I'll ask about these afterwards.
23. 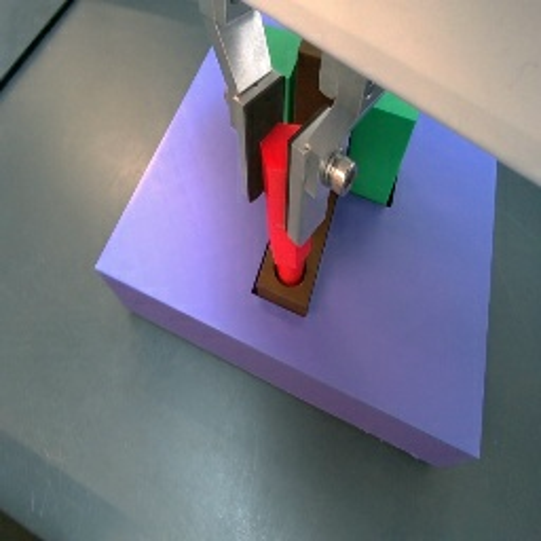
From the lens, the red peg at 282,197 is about 5.9in away.
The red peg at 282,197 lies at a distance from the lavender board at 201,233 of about 3.1in.
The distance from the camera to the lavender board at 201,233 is 8.3in.
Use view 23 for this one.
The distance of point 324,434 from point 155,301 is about 5.0in.
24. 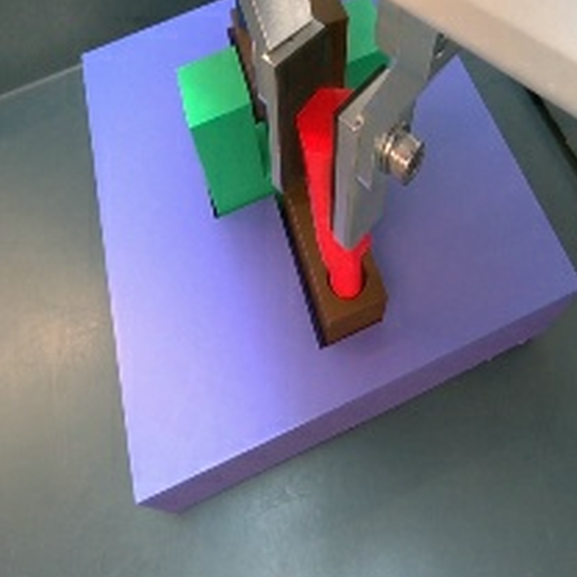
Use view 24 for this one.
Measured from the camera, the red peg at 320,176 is 5.7in away.
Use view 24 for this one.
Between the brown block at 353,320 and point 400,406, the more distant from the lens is point 400,406.
